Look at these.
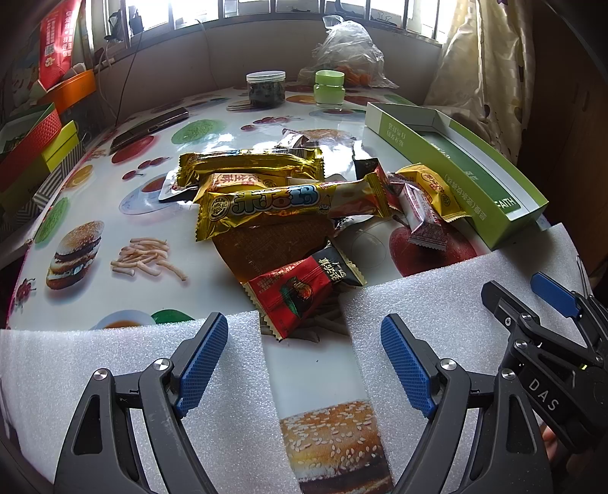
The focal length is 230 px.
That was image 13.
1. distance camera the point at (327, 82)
approximately 31.0 cm
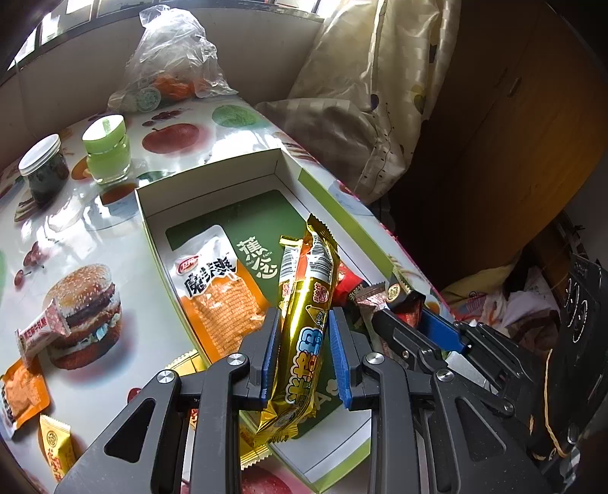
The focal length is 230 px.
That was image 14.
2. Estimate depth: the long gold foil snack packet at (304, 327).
approximately 11.0 cm
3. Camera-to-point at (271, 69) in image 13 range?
approximately 49.3 cm
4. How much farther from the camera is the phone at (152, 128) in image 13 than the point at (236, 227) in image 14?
11.4 cm
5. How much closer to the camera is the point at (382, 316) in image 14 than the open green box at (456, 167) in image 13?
2.6 cm
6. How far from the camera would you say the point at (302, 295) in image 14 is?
approximately 12.0 cm
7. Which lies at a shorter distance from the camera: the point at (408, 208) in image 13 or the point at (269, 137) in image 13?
the point at (408, 208) in image 13
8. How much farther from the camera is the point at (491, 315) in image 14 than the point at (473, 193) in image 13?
46.6 cm
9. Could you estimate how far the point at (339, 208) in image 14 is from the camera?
approximately 19.5 cm
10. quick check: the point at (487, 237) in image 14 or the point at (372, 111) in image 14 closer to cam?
the point at (372, 111) in image 14
